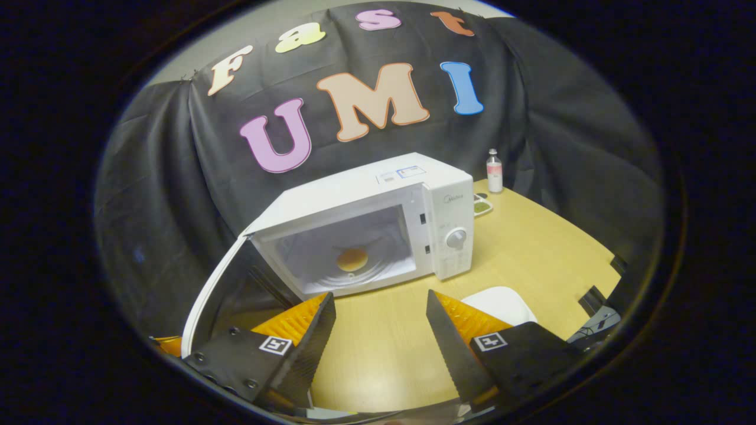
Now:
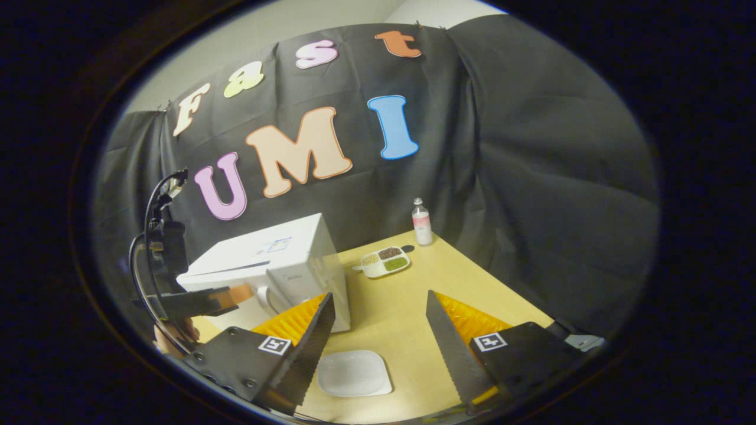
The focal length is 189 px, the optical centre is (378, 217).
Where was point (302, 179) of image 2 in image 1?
[381, 124]
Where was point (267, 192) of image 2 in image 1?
[341, 136]
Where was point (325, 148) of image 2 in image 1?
[404, 97]
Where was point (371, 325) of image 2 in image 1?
[484, 264]
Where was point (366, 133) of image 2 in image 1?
[439, 90]
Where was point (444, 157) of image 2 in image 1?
[503, 119]
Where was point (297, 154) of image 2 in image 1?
[376, 100]
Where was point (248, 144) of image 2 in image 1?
[319, 89]
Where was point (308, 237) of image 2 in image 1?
[439, 164]
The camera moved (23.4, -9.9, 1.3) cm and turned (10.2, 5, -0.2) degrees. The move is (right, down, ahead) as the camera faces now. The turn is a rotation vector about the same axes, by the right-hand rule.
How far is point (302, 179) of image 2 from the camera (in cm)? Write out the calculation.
Match in image 1: (381, 124)
Lens distortion: too large to triangulate
Depth ≈ 64.1 cm
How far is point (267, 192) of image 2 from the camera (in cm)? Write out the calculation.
Match in image 1: (341, 136)
Lens distortion: too large to triangulate
Depth ≈ 62.5 cm
